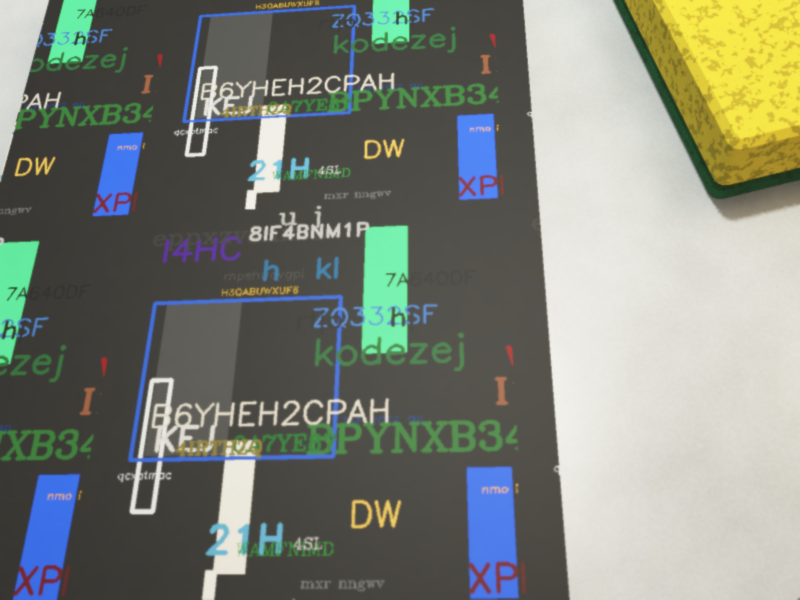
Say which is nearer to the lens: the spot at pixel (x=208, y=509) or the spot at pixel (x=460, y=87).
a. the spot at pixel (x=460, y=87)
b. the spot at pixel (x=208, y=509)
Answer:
b
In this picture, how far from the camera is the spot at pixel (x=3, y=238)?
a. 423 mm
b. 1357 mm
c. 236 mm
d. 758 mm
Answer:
c
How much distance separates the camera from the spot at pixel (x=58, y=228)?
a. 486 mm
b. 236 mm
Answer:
b
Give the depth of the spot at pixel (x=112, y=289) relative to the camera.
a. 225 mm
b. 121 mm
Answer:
a
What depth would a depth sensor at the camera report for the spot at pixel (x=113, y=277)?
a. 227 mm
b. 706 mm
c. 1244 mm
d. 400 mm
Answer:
a
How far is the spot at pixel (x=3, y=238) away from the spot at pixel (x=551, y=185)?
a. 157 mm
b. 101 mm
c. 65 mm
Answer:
a
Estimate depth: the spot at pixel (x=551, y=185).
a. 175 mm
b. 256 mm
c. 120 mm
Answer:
b
